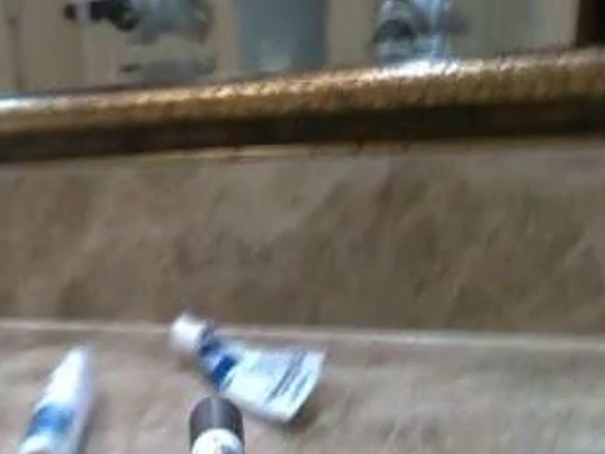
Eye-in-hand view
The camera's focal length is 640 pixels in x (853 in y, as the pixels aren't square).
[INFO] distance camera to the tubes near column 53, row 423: 40.9 cm
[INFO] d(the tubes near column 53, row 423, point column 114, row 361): 16.0 cm
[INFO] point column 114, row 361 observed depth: 56.9 cm
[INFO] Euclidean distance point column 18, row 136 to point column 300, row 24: 83.5 cm
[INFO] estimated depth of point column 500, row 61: 52.8 cm
